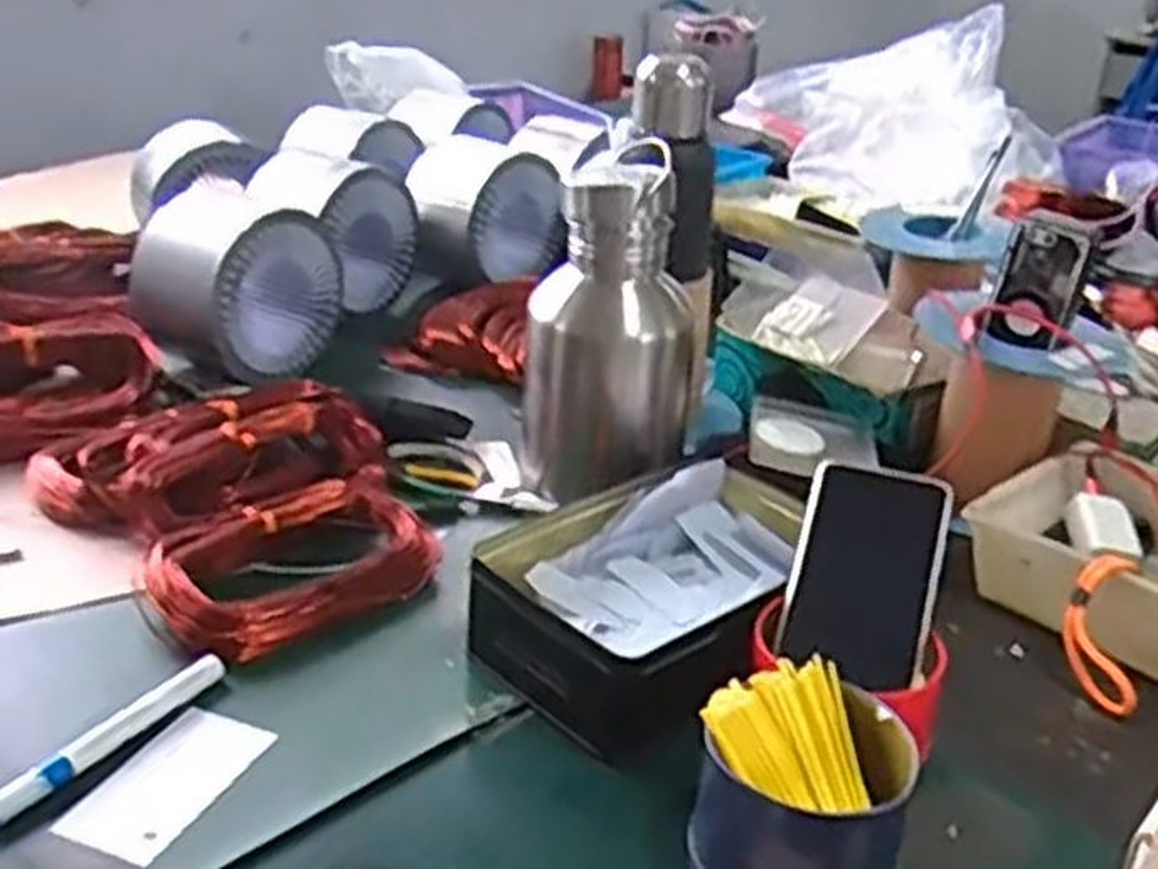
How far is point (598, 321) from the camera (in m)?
0.805
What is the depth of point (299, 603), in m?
0.746
